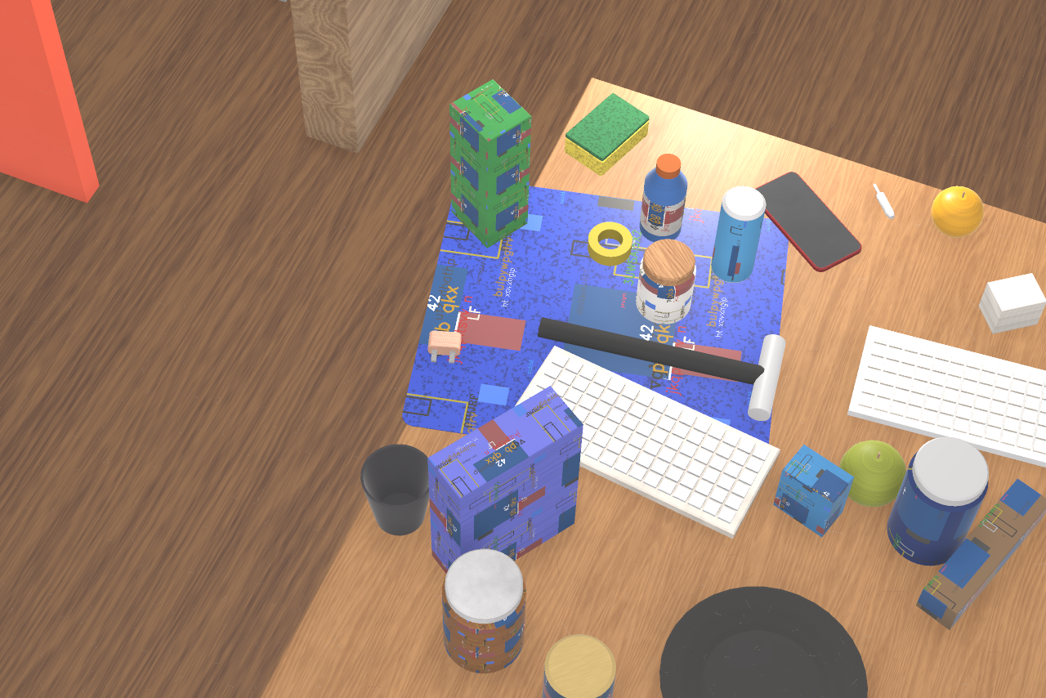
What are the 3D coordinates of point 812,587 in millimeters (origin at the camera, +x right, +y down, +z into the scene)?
(327, 269, 2078)

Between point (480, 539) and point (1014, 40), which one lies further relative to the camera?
point (1014, 40)

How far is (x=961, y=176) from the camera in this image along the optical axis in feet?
11.595

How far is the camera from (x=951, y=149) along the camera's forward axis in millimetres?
3572

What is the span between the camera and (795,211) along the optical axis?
2.373 m

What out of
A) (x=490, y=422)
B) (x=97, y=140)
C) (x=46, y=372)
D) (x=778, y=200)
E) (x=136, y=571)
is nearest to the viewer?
(x=490, y=422)

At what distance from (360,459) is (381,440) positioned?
52 mm

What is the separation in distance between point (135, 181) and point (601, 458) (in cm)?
163.0

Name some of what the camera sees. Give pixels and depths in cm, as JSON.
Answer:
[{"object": "sponge", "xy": [606, 134], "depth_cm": 240.2}]

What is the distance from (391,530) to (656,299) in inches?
17.01

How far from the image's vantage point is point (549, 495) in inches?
79.46

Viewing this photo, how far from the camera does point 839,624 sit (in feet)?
6.675

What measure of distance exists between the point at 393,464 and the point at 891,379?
2.003 ft

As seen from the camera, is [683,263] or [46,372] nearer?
[683,263]

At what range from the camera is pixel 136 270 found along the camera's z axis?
336.9 centimetres

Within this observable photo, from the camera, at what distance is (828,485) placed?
2.059m

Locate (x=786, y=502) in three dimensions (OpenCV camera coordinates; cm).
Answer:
(30.2, 17.6, 211.3)

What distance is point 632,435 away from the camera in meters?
2.169
